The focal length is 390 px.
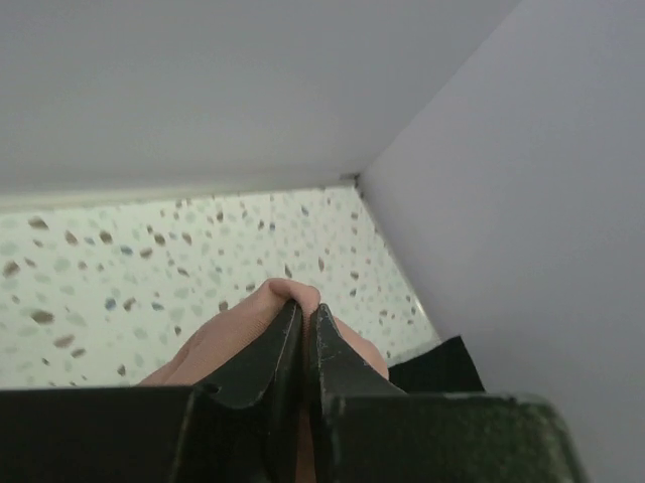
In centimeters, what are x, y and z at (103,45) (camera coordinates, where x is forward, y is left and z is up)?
(39.7, 23.1, 20.4)

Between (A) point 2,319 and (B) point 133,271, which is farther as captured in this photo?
(B) point 133,271

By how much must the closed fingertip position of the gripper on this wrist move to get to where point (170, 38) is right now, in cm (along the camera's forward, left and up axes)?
(27.5, 16.4, 24.9)

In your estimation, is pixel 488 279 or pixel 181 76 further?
pixel 488 279

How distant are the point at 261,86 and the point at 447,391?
0.559 meters

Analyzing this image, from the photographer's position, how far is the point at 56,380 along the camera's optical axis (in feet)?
1.414

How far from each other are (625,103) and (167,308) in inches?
27.70

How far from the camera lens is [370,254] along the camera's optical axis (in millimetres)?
811

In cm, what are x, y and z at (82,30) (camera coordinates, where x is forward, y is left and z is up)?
(37.6, 23.9, 20.8)

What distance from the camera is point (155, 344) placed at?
50.5 centimetres

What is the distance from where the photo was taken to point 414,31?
58.2 cm

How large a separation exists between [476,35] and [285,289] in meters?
0.686

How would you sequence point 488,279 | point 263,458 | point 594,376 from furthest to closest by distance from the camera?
point 488,279
point 594,376
point 263,458

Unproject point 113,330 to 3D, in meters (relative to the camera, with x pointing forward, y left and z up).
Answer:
(0.486, 0.269, -0.107)

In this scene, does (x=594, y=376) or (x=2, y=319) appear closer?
(x=2, y=319)

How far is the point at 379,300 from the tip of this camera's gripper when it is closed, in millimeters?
624

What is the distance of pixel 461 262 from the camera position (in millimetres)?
778

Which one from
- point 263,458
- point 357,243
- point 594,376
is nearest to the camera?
point 263,458

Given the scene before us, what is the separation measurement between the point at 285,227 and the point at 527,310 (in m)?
0.458

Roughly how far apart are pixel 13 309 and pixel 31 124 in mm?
212

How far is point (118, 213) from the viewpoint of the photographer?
0.568 meters

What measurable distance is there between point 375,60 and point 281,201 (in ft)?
0.983

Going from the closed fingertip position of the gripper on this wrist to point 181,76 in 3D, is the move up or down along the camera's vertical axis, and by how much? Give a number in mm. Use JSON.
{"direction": "up", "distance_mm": 228}

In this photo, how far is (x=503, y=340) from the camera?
73.3 centimetres

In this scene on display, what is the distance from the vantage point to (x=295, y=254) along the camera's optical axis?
0.707 metres

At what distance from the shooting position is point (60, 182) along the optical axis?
1.746ft

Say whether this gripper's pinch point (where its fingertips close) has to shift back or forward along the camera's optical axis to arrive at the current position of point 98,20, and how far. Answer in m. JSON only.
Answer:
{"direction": "forward", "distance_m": 0.226}
